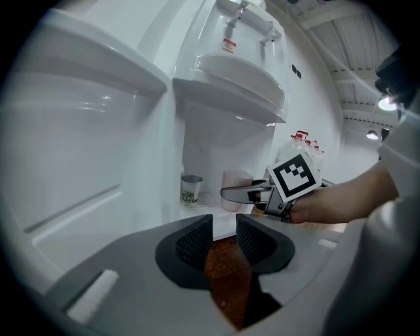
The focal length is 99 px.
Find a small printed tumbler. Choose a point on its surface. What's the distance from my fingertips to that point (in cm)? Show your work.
Where the fingertips would meet: pixel (217, 212), depth: about 11.0 cm
Small printed tumbler: pixel (190, 190), depth: about 30.4 cm
Forward = object depth - fingertip depth = 30.4 - 11.0 = 19.4 cm
Right of the fingertips: about -7.1 cm
Down from the fingertips: about 2.0 cm
Total distance = sqrt(forward^2 + right^2 + down^2) = sqrt(19.4^2 + (-7.1)^2 + 2.0^2) = 20.8 cm
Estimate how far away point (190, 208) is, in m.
0.32
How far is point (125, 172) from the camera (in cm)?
12.1
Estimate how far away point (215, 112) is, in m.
0.20
